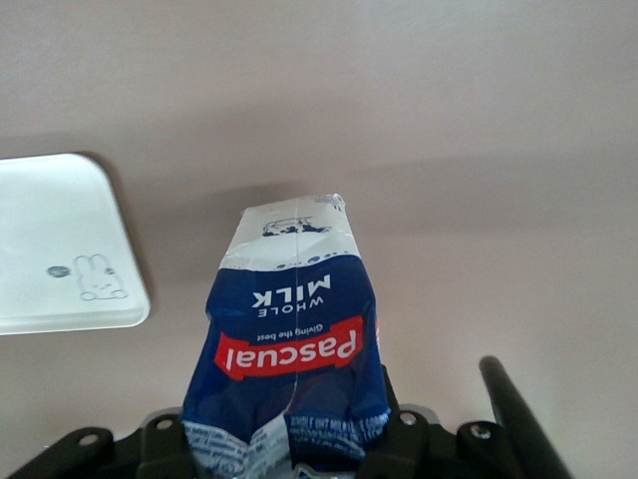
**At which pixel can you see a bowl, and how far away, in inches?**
No bowl in view.

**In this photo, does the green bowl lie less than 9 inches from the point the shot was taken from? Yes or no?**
Not in frame.

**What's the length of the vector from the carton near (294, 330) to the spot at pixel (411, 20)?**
Around 13 inches.

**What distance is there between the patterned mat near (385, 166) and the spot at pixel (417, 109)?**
Not in view.

